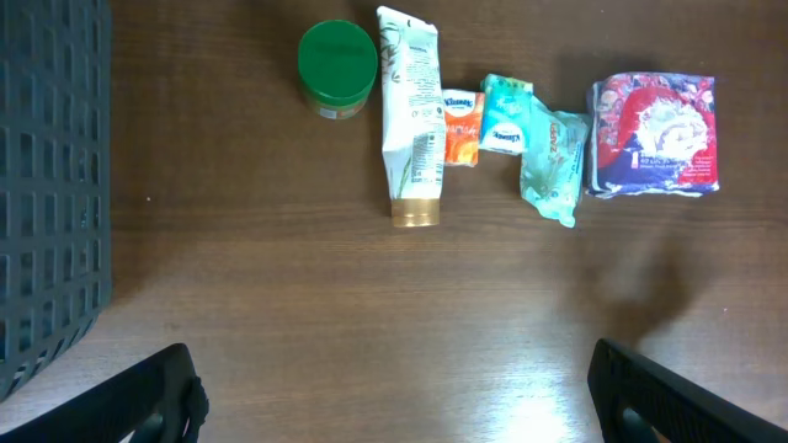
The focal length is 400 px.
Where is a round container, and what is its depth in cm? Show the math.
Location: (337, 54)
Edge pixels: (298, 69), (376, 69)
Size in the image = 376 - 298 = 78 px
Real size ~ 6.4 cm
Depth = focal length * real size / size in the image = 400 * 6.4 / 78 = 32.8 cm
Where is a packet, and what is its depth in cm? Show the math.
Location: (463, 102)
Edge pixels: (464, 91), (464, 165)
Size in the image = 165 - 91 = 74 px
Real size ~ 7.6 cm
Depth = focal length * real size / size in the image = 400 * 7.6 / 74 = 41.1 cm
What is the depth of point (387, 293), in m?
0.43
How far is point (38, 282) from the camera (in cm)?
26.2
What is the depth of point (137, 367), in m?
0.08
